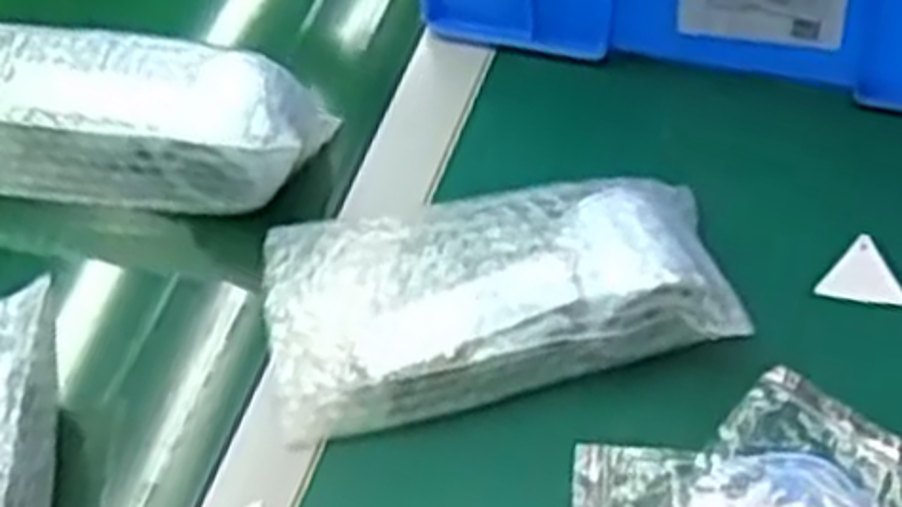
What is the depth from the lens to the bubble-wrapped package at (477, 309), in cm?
61.1
